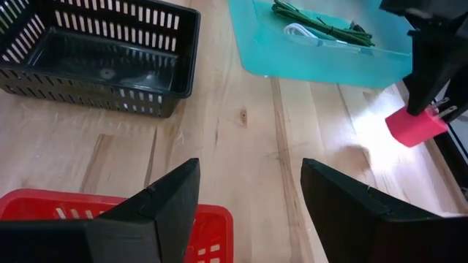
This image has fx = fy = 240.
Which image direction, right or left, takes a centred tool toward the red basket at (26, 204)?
left

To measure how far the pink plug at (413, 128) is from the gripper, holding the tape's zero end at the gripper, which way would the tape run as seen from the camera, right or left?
right

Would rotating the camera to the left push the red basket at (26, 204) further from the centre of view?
no

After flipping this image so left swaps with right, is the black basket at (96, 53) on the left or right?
right

